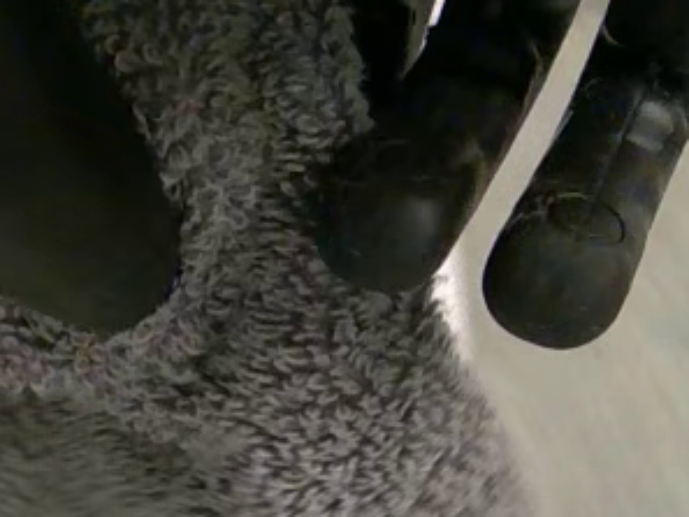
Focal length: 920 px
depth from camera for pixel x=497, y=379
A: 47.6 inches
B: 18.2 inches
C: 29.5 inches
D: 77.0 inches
C
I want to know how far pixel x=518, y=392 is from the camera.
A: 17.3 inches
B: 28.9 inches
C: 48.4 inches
B
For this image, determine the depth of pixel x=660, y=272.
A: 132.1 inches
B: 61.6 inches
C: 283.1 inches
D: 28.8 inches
D
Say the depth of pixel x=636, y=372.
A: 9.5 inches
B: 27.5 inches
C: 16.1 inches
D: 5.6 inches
B
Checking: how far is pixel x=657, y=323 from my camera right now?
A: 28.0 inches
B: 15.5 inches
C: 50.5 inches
A
